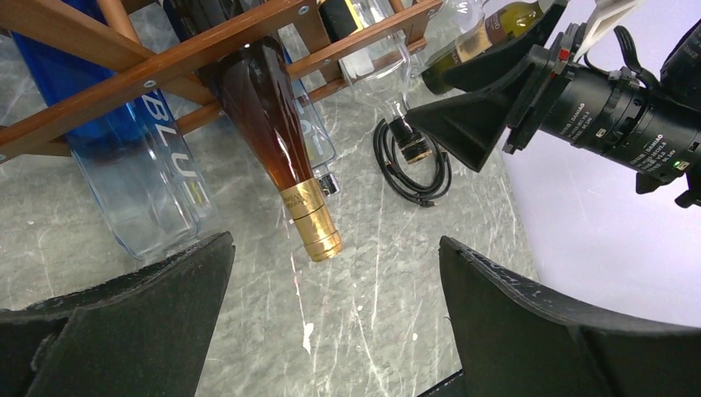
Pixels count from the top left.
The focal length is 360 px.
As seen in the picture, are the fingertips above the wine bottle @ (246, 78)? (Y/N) N.
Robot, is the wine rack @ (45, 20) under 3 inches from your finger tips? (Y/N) N.
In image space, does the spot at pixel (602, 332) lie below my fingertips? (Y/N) Y.
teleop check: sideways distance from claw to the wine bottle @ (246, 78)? Laterally, the wine bottle @ (246, 78) lies away from the gripper tips by 2.8 inches to the left.
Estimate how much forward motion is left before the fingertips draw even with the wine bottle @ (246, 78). Moving straight along its axis, the tool tip reaches the level of the wine bottle @ (246, 78) after 5.9 inches.
